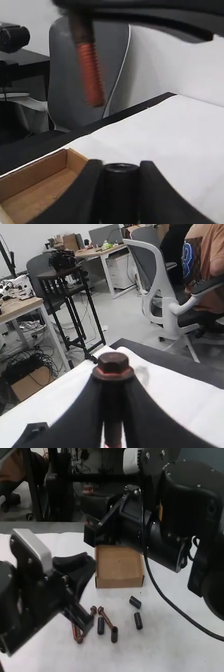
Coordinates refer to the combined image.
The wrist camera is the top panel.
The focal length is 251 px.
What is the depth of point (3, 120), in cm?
208.8
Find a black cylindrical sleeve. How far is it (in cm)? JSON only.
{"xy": [119, 204], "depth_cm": 10.1}
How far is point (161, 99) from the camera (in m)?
0.823
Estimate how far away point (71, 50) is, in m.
1.044
